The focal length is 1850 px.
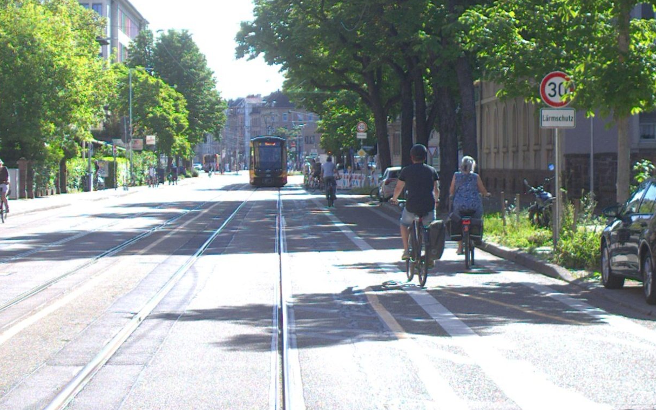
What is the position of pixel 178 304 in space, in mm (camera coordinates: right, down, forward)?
(-1564, 1037, 19354)

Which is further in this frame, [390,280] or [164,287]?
[390,280]

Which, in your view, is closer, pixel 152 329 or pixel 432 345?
pixel 432 345

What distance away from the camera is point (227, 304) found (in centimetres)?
1933

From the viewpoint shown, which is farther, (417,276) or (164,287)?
(417,276)

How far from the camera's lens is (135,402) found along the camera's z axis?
1163 centimetres

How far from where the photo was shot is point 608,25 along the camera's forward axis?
27.7m

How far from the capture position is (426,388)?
12204mm

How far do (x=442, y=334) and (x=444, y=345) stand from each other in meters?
0.99

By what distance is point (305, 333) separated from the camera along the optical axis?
1611 cm

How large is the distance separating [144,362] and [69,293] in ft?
23.2

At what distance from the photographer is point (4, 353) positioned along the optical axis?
1426 centimetres

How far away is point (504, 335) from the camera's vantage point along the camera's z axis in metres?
15.9

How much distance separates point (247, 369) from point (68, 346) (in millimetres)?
2302

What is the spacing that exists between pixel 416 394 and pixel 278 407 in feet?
3.55

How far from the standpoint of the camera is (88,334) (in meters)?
15.9

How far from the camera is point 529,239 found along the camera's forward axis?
107 ft

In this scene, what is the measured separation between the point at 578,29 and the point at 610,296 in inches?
494

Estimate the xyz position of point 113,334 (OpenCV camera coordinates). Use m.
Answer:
(-1.86, 1.12, 16.03)

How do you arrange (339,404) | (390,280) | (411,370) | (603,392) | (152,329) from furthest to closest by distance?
(390,280), (152,329), (411,370), (603,392), (339,404)

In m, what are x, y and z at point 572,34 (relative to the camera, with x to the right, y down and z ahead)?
(4.40, -3.04, 33.31)

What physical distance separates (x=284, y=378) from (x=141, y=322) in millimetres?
4601

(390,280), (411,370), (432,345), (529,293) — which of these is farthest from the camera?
(390,280)
